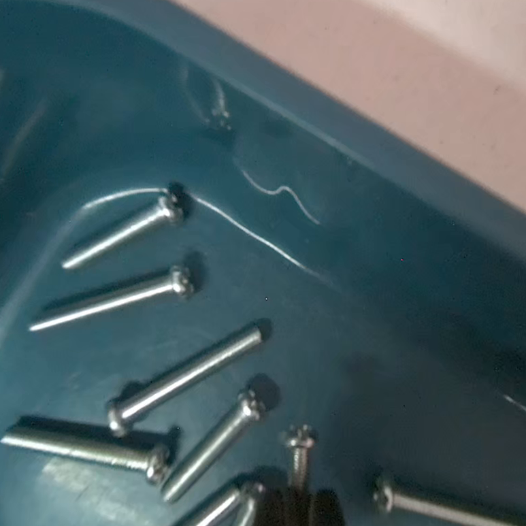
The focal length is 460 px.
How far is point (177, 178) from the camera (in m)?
0.121
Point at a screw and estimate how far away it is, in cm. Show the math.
Location: (169, 284)
Edges: (42, 312), (190, 280)
Apparent span = sqrt((190 - 42)^2 + (312 - 280)^2) = 151 px
Real span: about 4.1 cm
Distance = focal length * real span / apparent span = 460 * 4.1 / 151 = 12.5 cm
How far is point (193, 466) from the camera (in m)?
0.120
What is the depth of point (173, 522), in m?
0.120
